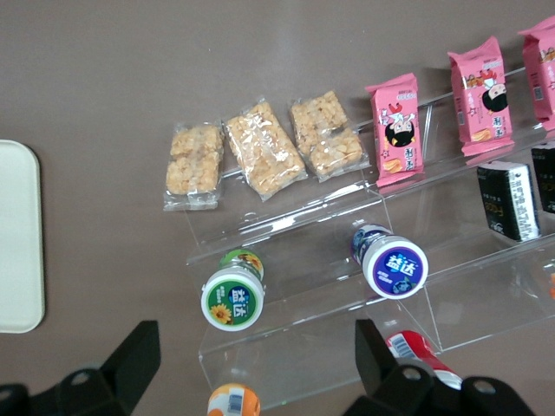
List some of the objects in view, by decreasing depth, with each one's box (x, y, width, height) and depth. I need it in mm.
white plastic tray: [0, 140, 44, 193]; 463 mm
clear acrylic display rack: [186, 69, 369, 339]; 415 mm
pink snack bag: [365, 74, 58, 113]; 373 mm
pink snack bag: [447, 36, 66, 120]; 369 mm
black box: [477, 161, 63, 81]; 315 mm

